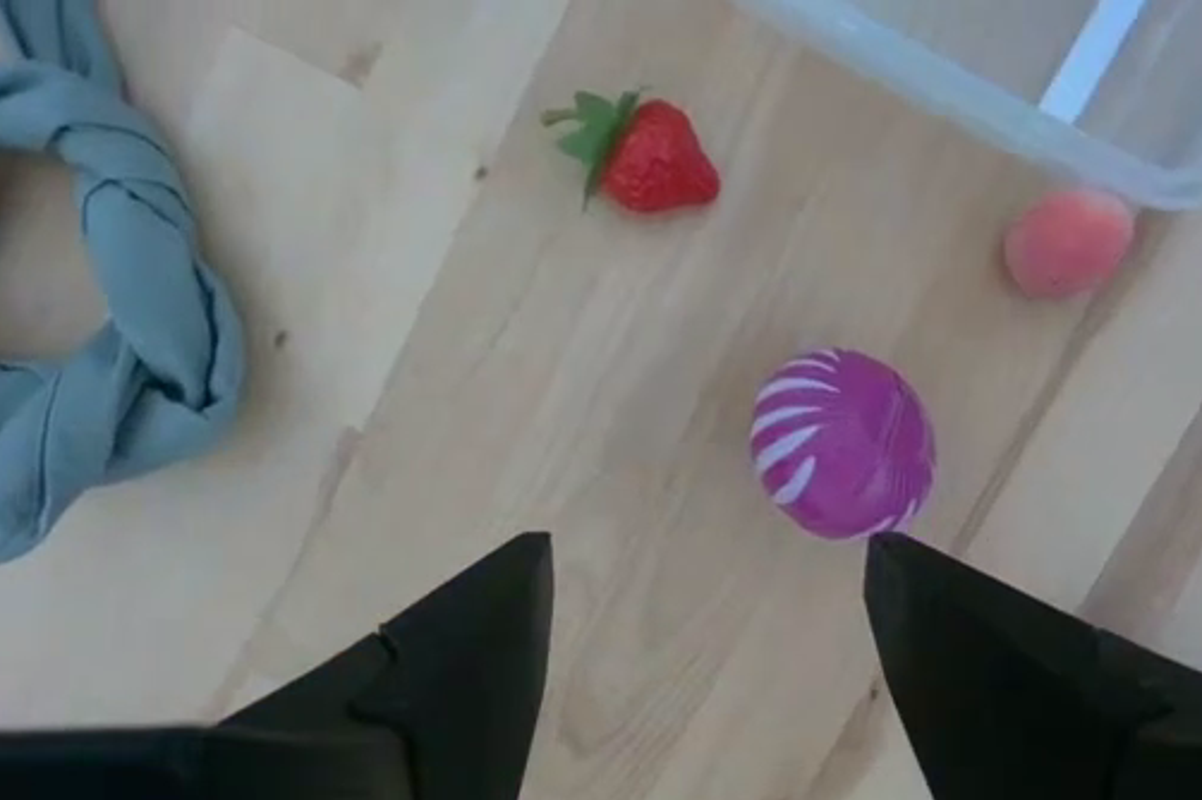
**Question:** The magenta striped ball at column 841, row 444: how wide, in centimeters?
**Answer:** To fit around the magenta striped ball at column 841, row 444, the fingers should spread 4.9 centimeters.

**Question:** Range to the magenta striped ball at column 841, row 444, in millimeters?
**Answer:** The distance from the camera to the magenta striped ball at column 841, row 444 is 203 millimeters.

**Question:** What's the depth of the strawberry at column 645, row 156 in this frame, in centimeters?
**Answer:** The camera sees the strawberry at column 645, row 156 at a depth of 21.6 centimeters.

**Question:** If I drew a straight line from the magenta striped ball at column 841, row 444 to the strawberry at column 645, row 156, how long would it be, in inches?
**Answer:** The distance from the magenta striped ball at column 841, row 444 to the strawberry at column 645, row 156 is 3.8 inches.

